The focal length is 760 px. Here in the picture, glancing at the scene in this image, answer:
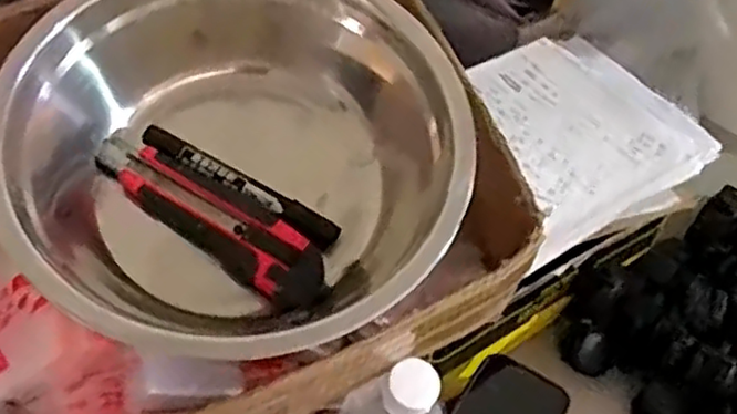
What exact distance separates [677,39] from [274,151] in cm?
55.7

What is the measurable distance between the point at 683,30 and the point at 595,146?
20.1cm

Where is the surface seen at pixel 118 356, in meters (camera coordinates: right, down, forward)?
(-0.130, 0.078, 0.396)

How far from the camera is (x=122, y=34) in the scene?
448mm

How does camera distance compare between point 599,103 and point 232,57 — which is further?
point 599,103

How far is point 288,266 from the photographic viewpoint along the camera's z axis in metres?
0.426

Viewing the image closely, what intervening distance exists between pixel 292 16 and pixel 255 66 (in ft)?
0.127

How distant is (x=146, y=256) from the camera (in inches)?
17.29

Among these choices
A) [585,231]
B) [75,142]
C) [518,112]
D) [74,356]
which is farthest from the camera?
[518,112]

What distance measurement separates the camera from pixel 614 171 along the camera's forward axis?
2.333 feet

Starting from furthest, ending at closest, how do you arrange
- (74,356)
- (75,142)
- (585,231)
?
(585,231) → (75,142) → (74,356)

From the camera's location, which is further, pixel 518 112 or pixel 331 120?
pixel 518 112

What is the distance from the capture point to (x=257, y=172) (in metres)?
0.492

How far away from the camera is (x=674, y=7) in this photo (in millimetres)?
808

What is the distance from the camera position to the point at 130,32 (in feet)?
1.474

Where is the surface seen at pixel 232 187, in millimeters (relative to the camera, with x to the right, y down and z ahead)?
(-80, -11, 451)

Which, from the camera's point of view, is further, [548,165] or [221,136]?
[548,165]

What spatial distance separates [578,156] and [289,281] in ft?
1.287

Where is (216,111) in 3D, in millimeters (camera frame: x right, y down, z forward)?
(-96, -60, 478)

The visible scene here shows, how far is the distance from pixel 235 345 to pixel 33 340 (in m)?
0.125

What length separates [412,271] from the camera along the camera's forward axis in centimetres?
37.7

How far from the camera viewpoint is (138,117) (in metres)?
0.466

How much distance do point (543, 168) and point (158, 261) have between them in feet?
1.281
